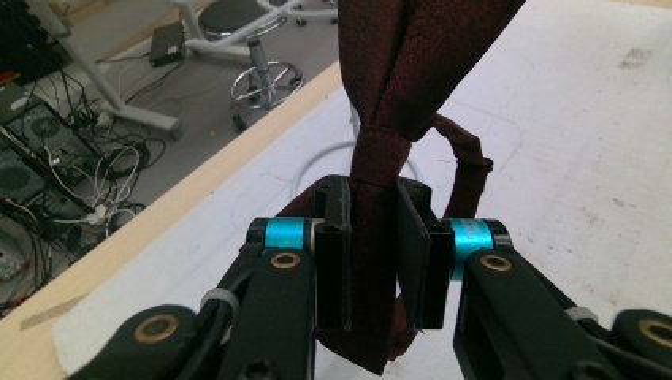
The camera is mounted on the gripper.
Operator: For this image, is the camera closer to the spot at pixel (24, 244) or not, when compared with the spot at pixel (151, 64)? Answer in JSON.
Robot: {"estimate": true}
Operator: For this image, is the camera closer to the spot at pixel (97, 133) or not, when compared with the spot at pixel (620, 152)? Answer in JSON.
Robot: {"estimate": false}
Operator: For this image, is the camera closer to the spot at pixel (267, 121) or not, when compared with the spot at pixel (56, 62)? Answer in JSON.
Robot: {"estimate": true}
